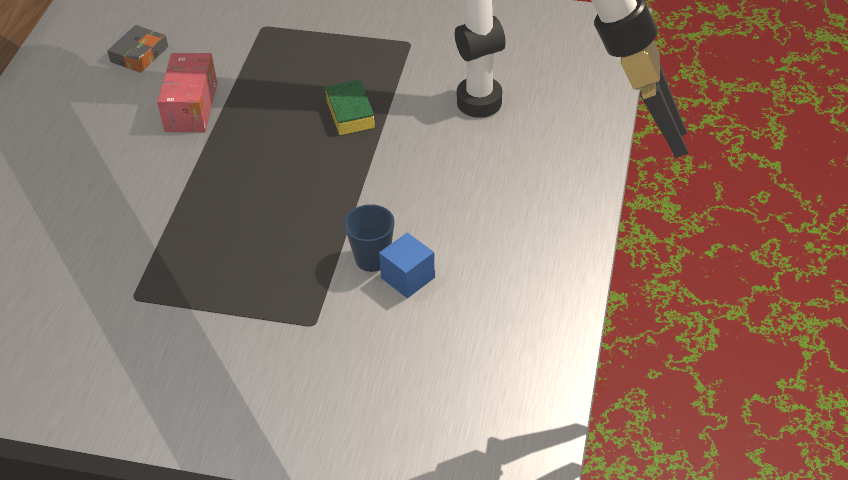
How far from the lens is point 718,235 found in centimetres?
276.1

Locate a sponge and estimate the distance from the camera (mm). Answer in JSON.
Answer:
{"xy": [349, 107], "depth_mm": 2072}

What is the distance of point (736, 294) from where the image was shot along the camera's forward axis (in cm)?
264.2

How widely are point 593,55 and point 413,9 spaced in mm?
356

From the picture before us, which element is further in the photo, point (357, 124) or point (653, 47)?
point (357, 124)

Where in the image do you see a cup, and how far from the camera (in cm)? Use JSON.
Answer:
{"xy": [369, 234], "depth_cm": 188.2}

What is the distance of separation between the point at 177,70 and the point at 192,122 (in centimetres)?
9.9

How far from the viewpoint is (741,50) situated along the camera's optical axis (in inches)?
126.16

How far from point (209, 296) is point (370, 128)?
0.432 m

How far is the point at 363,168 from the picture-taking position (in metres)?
2.018

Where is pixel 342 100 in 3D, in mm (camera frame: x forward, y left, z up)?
(2085, 138, 237)

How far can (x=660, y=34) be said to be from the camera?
3.259 metres

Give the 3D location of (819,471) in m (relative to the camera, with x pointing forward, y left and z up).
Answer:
(2.339, -0.752, -0.440)

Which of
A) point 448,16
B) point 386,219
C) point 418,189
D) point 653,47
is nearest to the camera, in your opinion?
point 653,47

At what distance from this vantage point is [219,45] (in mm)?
2252

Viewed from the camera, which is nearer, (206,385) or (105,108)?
(206,385)

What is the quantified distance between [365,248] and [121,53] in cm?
68.7

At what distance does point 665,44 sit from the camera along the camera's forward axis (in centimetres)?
322.9

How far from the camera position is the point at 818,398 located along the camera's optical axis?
96.59 inches
